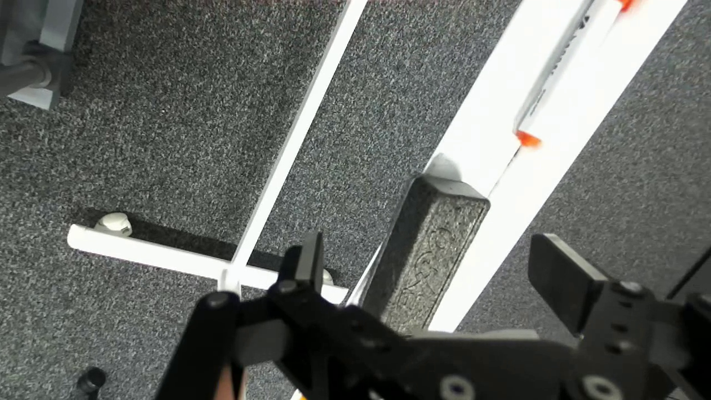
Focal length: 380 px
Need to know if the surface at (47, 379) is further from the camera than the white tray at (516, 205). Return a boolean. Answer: True
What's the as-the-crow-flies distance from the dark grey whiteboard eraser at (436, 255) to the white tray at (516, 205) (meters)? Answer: Roughly 0.077 meters.
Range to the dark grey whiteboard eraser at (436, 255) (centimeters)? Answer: Roughly 25.3 centimeters.
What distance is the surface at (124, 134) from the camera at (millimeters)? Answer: Roughly 908 millimeters.
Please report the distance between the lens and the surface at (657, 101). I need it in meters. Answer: Roughly 1.337 meters.
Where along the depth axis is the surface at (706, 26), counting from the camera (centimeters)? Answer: Roughly 125.7 centimeters.
